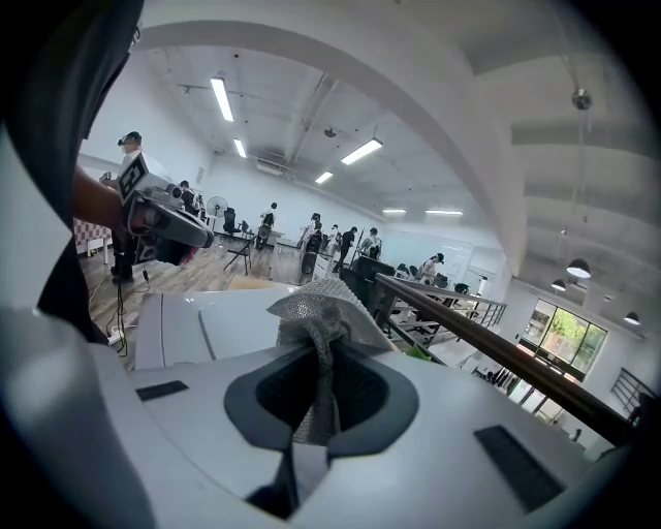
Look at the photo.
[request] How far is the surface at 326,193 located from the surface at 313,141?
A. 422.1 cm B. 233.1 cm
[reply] B.
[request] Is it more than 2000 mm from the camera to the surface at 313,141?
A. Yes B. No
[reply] A.
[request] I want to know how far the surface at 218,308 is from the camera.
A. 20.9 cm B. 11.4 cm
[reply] A.
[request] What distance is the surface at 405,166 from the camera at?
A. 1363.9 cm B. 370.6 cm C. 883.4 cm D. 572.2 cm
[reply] B.
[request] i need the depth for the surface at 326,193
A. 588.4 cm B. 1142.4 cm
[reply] A.
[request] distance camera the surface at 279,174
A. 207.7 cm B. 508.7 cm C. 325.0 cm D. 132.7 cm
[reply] B.
